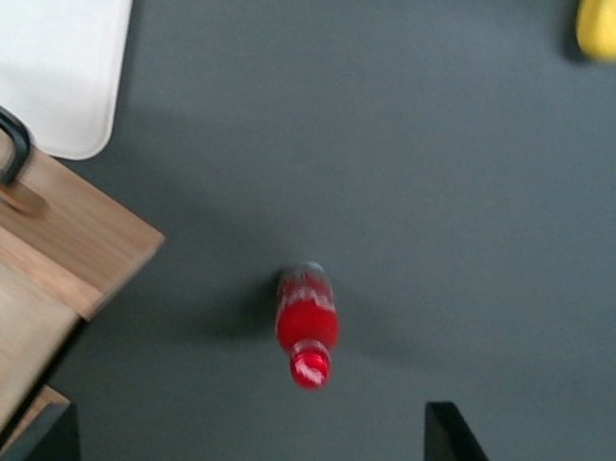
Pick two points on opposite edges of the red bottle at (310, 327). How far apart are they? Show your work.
Actual size ≈ 5.3 cm
Edge pixels: (275, 327), (340, 327)
Apparent size = 340 - 275 = 65 px
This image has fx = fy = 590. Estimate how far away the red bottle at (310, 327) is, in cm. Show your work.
Depth = focal length × actual size / apparent size = 590 × 5.3 / 65 = 48.1 cm
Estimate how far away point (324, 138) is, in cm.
57.4
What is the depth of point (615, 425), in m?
0.639
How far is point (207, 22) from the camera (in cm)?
55.1
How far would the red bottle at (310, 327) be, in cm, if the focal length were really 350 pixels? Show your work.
Depth = focal length × actual size / apparent size = 350 × 5.3 / 65 = 28.5 cm
